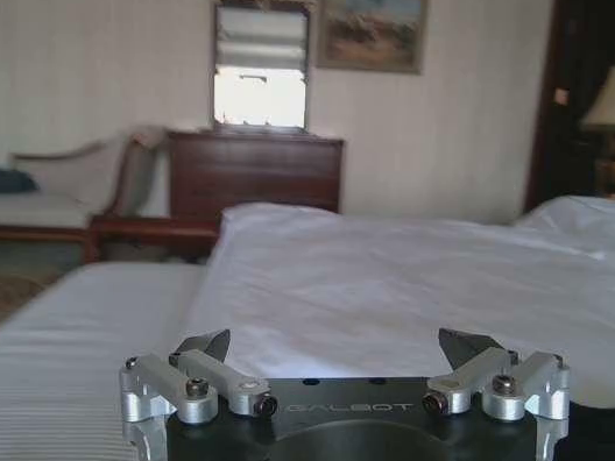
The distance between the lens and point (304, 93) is 11.1 feet.
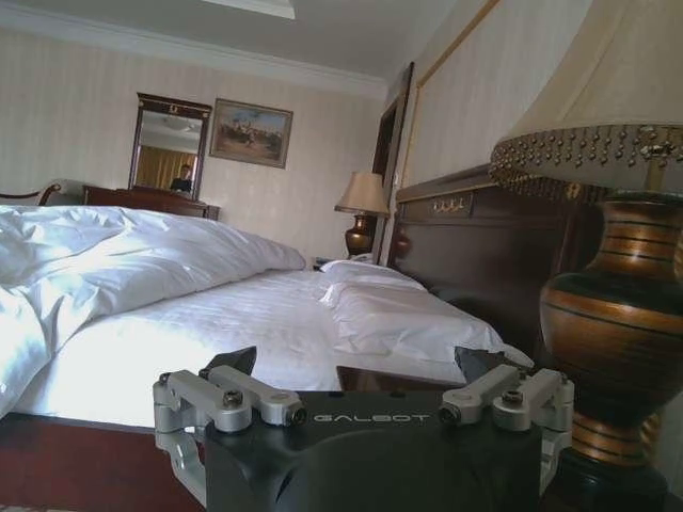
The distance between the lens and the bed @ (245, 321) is 3.9 feet.
